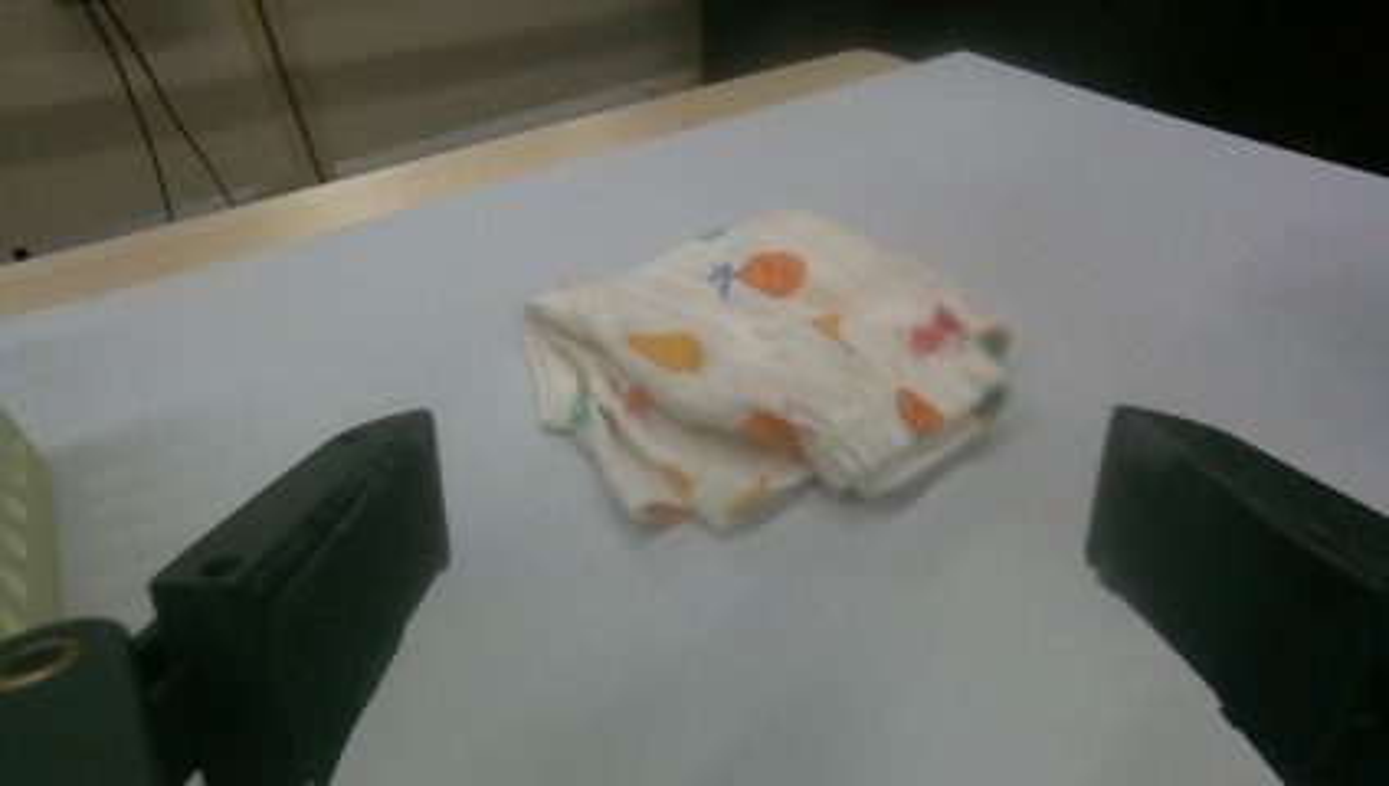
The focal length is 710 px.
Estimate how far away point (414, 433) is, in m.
0.085
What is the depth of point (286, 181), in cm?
130.1
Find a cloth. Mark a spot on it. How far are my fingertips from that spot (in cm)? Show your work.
Where the fingertips would meet: at (755, 440), depth ≈ 11.4 cm
Cloth: at (778, 361), depth ≈ 24.6 cm
Ahead = object depth - fingertip depth = 24.6 - 11.4 = 13.2 cm
Right of the fingertips ≈ 1.9 cm
Down from the fingertips ≈ -1.8 cm
Distance = √(ahead² + right² + down²) = √(13.2² + 1.9² + (-1.8)²) = 13.5 cm
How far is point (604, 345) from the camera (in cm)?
25.0
